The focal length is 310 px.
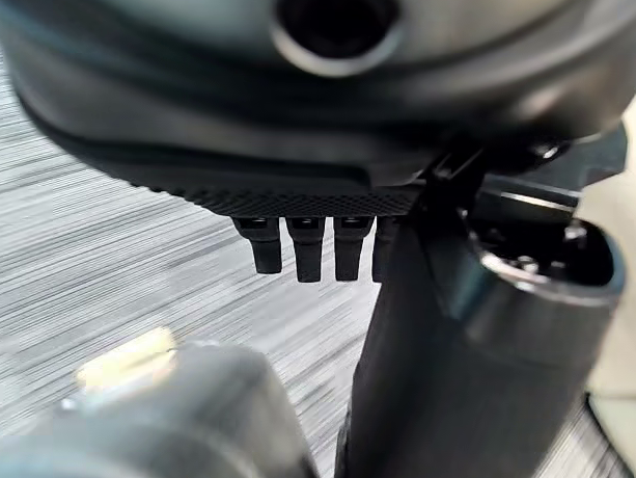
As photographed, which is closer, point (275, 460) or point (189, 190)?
point (189, 190)

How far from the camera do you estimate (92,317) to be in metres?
0.563

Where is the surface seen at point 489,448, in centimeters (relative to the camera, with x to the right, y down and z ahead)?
(3.3, 4.1, 5.9)

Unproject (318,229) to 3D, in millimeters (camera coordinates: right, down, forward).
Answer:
(0, -4, 140)

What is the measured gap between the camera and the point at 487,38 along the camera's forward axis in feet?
0.147

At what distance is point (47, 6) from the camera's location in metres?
0.047

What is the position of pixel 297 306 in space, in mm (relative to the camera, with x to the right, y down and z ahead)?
(-43, 140, 653)

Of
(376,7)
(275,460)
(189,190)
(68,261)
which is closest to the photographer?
(376,7)

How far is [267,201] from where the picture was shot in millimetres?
81

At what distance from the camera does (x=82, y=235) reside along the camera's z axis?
0.590 meters

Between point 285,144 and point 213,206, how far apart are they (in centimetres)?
3.8

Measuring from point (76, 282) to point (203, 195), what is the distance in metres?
0.637

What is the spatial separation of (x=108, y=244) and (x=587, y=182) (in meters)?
0.692

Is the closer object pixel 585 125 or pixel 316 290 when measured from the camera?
pixel 585 125

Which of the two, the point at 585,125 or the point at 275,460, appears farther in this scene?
the point at 275,460

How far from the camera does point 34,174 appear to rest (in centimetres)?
59.2

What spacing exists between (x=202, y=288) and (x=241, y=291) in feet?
0.234

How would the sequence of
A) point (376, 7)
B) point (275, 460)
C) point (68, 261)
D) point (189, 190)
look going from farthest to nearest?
point (68, 261) > point (275, 460) > point (189, 190) > point (376, 7)

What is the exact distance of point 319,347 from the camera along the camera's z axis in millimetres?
646

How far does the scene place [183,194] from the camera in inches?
2.95

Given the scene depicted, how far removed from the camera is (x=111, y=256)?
0.593 m

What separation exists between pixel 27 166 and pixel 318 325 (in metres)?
0.610

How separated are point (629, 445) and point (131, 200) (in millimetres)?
1338
